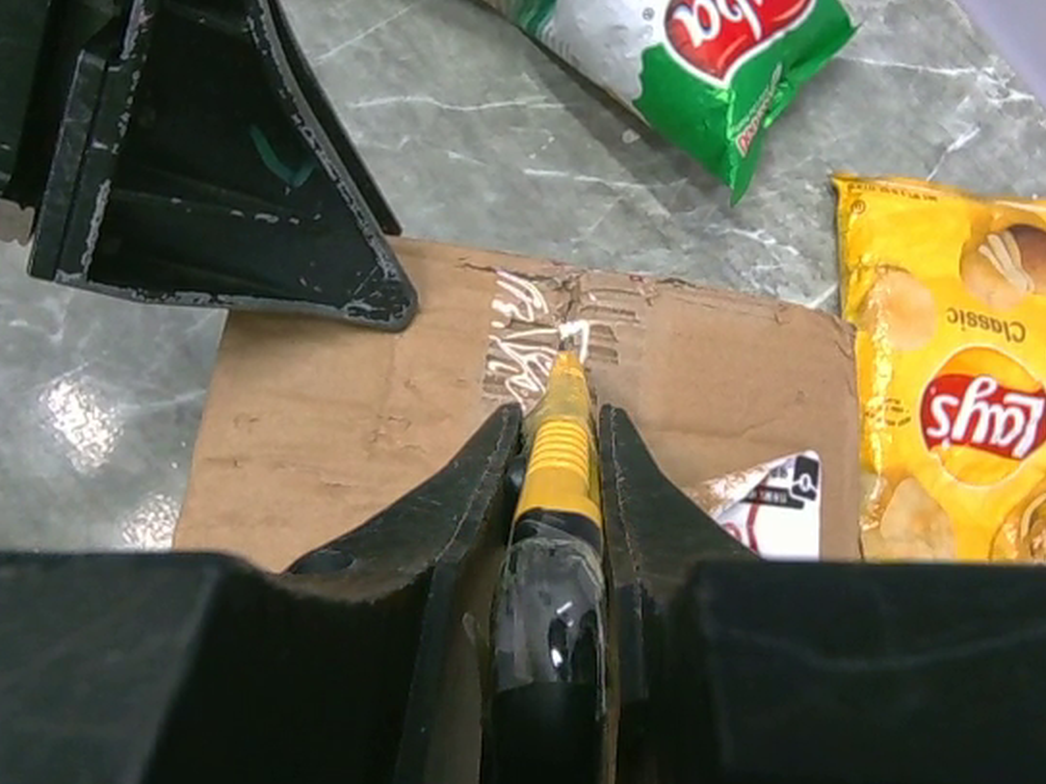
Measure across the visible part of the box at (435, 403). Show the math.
True size ≈ 18.5 cm
Edges: (206, 408), (855, 395)
Size in the image = √((855 − 206)² + (408 − 395)²) = 649 px
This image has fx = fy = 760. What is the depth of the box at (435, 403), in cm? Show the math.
Depth = focal length × true size / size in the image = 760 × 18.5 / 649 = 21.7 cm
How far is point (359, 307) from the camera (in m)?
0.200
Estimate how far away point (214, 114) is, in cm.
16.3
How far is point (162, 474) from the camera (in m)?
0.359
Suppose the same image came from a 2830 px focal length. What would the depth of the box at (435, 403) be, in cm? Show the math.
Depth = focal length × true size / size in the image = 2830 × 18.5 / 649 = 80.7 cm
